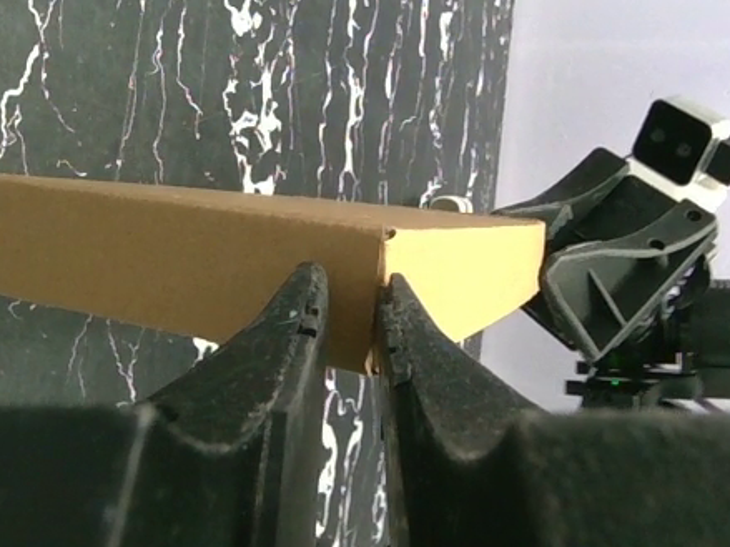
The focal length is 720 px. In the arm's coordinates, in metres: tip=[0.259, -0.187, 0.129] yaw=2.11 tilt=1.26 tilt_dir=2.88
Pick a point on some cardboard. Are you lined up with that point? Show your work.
Cardboard: at (158, 258)
Where the gripper would land, going straight down: (191, 265)
Offset right in the image ≈ -0.001 m
Offset up in the image ≈ 0.002 m
Image right, in the arm's axes = (cos(yaw), sin(yaw)) = (cos(2.11), sin(2.11)) = (-0.513, 0.858)
Image up, in the arm's axes = (-sin(yaw), cos(yaw)) = (-0.858, -0.513)
Move = offset right * image right + offset up * image up = -0.001 * (-0.513, 0.858) + 0.002 * (-0.858, -0.513) = (-0.001, -0.002) m
Target = tip + move = (0.259, -0.187) + (-0.001, -0.002) = (0.258, -0.189) m
Length of the move = sqrt((-0.001)^2 + (-0.002)^2) = 0.002 m
Lined up (within 0.02 m)? 0.002 < 0.02, so yes
